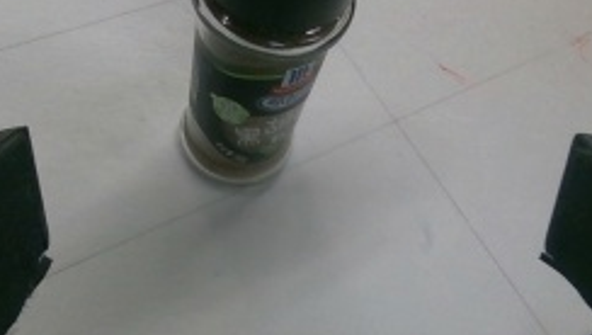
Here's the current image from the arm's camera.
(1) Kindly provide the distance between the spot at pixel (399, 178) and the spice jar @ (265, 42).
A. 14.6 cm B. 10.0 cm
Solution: B. 10.0 cm
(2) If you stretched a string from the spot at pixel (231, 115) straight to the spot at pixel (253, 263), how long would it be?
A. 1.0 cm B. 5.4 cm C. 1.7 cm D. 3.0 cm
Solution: B. 5.4 cm
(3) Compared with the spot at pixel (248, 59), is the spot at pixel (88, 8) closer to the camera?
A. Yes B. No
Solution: B. No
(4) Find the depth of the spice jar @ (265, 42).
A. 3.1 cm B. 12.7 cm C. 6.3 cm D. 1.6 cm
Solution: B. 12.7 cm
